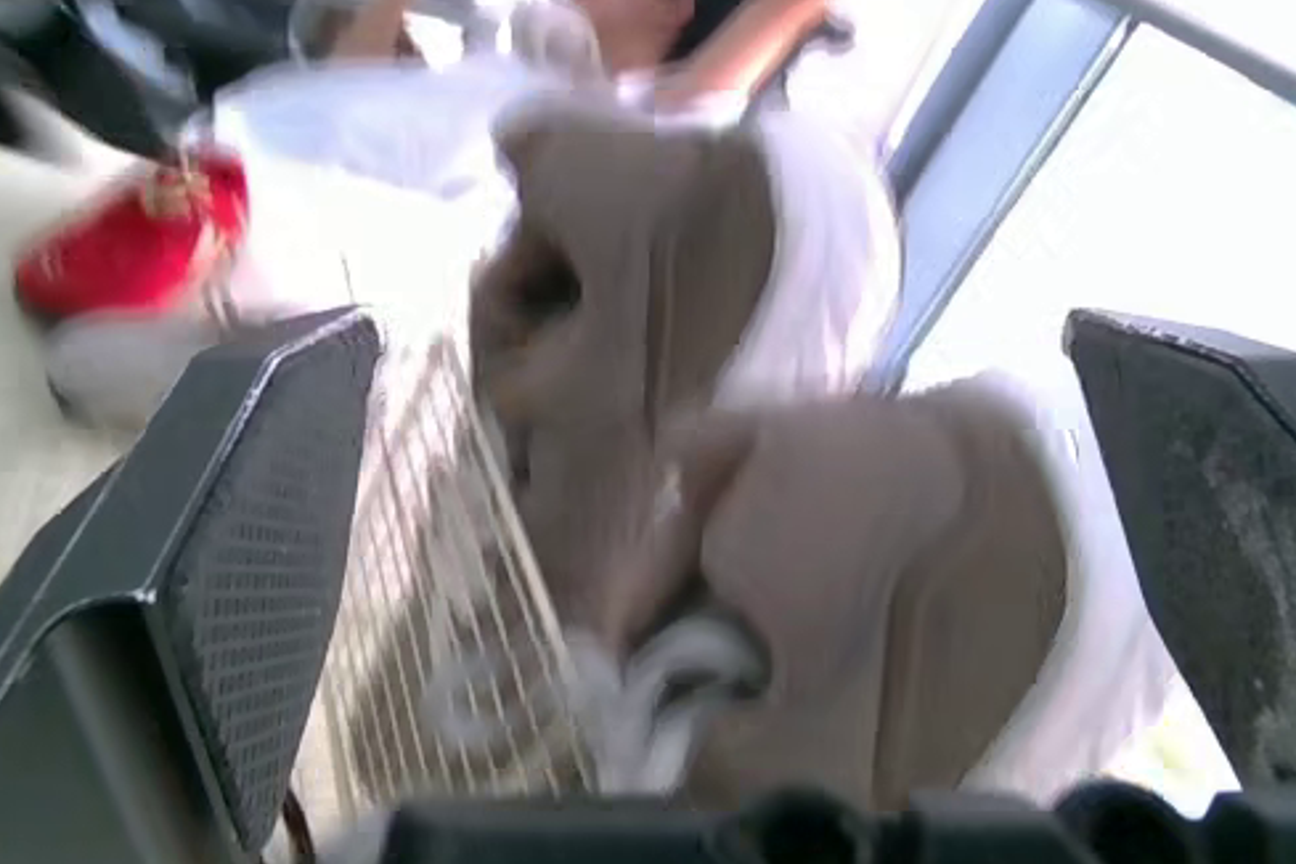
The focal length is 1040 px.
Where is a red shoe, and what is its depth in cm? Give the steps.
Pixel: (133, 255)
Endpoints: (40, 316), (245, 175)
Size in the image = sqrt((245 - 40)^2 + (316 - 175)^2) = 249 px
Actual size ≈ 13.4 cm
Distance = focal length * actual size / size in the image = 1040 * 13.4 / 249 = 56.0 cm
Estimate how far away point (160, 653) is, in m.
0.061
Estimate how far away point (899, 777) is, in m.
0.178
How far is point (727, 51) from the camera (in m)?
1.043
